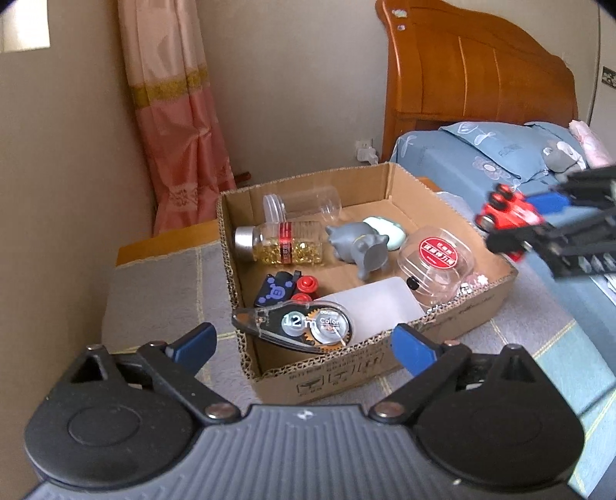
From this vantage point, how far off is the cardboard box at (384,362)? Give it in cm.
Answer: roughly 21.1 cm
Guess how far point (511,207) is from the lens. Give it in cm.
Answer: roughly 16.4 cm
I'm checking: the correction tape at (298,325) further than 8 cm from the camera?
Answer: yes
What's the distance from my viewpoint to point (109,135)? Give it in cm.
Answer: roughly 47.4 cm
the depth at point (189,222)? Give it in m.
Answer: roughly 0.735 m
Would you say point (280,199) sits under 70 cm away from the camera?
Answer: yes
